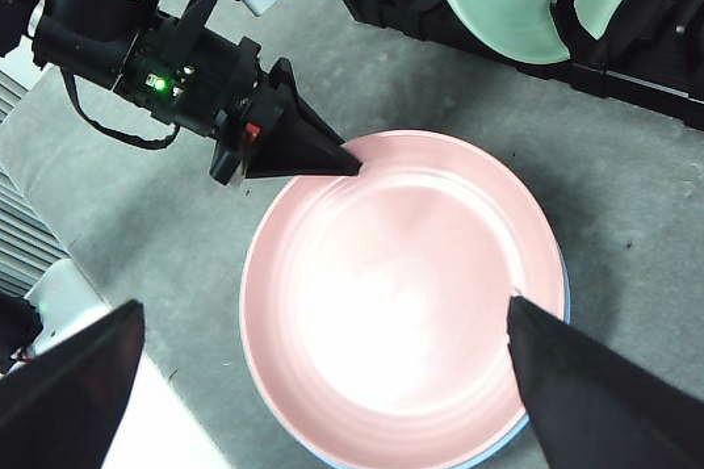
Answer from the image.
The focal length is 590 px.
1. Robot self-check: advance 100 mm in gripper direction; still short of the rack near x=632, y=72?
Yes.
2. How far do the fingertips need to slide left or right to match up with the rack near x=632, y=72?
Right 0.189 m.
